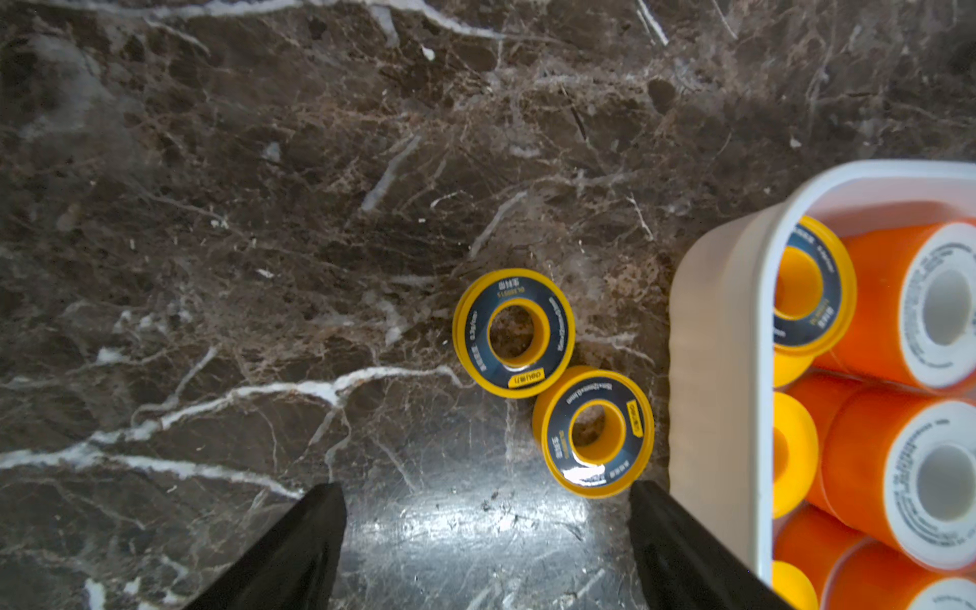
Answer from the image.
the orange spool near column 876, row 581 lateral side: Right.
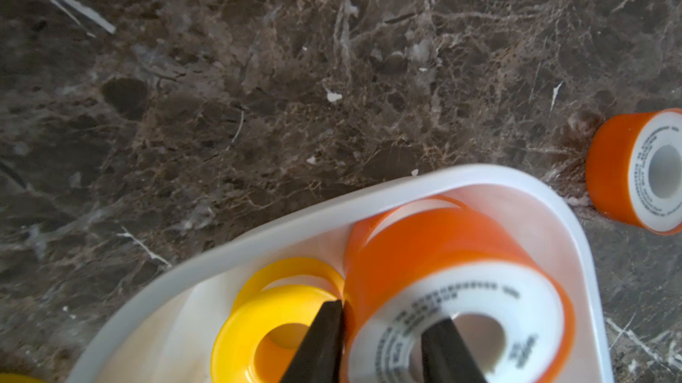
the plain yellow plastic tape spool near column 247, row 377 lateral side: Left.
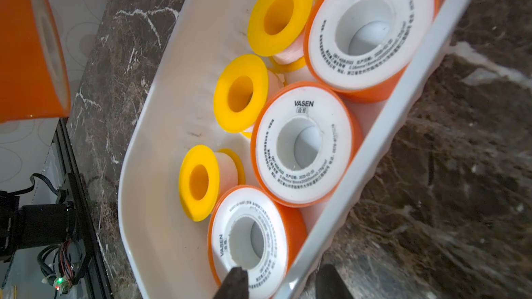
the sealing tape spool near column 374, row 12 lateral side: Right.
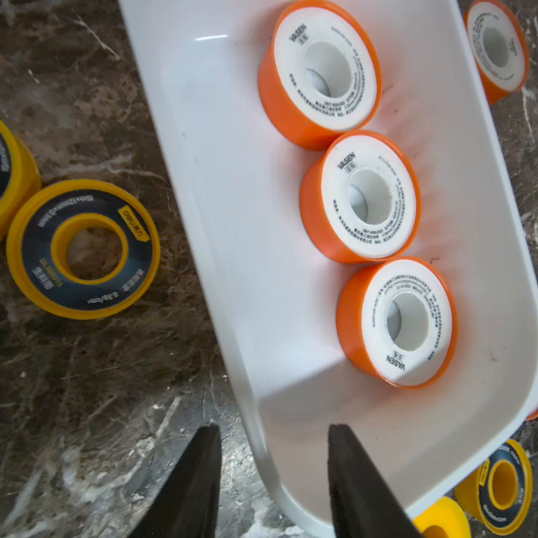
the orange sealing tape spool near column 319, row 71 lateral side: Right.
